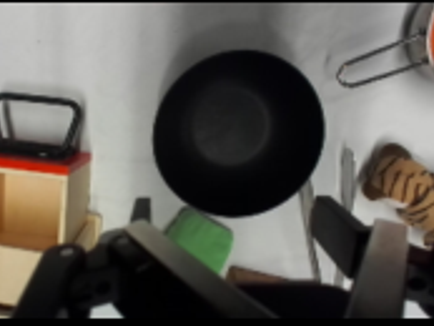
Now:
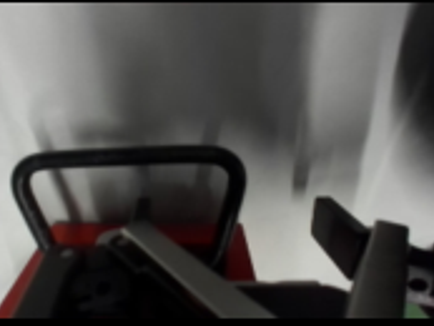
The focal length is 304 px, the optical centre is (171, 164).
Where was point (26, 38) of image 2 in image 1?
[13, 75]
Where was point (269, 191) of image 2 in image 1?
[107, 162]
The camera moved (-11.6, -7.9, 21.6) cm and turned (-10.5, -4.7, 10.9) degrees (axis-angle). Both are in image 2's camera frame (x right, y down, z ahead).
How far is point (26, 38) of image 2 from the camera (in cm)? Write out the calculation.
Match in image 1: (13, 75)
Lens distortion: small
Corrected for the turn = (13, 75) rotated by (10.5, 4.7, -10.9) degrees = (15, 47)
Shift in x = 15 - 26 = -11 px
Pixels from centre = 15 - 171 = -156 px
Depth = (focal length * move right - pixels from centre * move ahead) / shift = (304 * (-11.6) - (-156) * 21.6) / (-11) = (-3526.4 - (-3369.6)) / (-11) = -156.8 / (-11) = 14.3 cm
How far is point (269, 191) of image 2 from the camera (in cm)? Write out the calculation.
Match in image 1: (107, 162)
Lens distortion: small
Corrected for the turn = (107, 162) rotated by (10.5, 4.7, -10.9) degrees = (127, 116)
Shift in x = 127 - 269 = -142 px
Pixels from centre = 127 - 171 = -44 px
Depth = (focal length * move right - pixels from centre * move ahead) / shift = (304 * (-11.6) - (-44) * 21.6) / (-142) = (-3526.4 - (-950.4)) / (-142) = -2576 / (-142) = 18.1 cm
